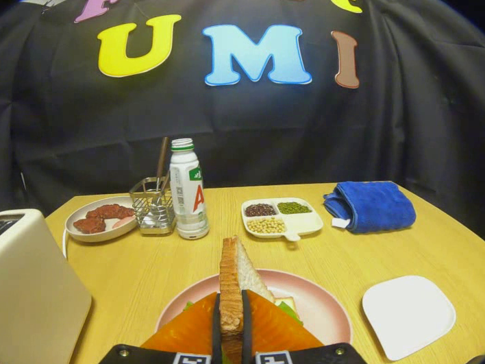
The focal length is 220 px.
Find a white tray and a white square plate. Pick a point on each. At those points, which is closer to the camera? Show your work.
White tray: pixel (301, 222), depth ≈ 43.8 cm
White square plate: pixel (408, 308), depth ≈ 20.1 cm
Compare the depths: 20.1 < 43.8
Closer: white square plate
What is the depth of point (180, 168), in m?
0.36
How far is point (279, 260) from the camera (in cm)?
35.4
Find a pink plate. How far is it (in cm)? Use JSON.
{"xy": [323, 314], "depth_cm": 22.1}
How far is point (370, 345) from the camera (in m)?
0.17
